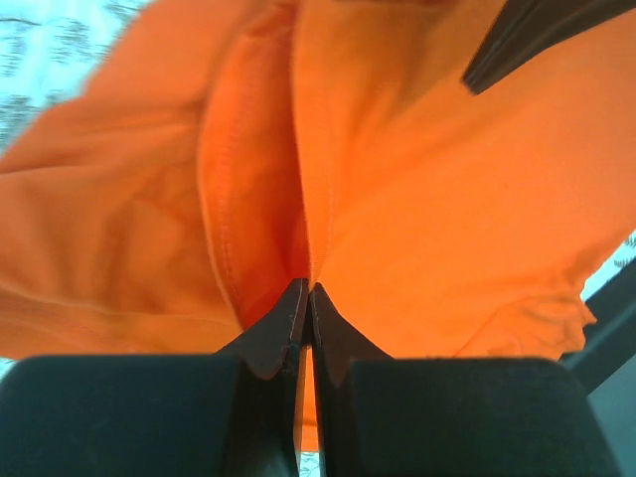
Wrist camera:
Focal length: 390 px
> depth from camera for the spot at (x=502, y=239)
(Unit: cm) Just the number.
26.4
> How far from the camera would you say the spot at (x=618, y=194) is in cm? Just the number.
28.5
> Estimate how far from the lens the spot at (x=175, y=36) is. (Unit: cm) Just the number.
15.9
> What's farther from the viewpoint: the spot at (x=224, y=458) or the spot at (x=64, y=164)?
spot at (x=64, y=164)
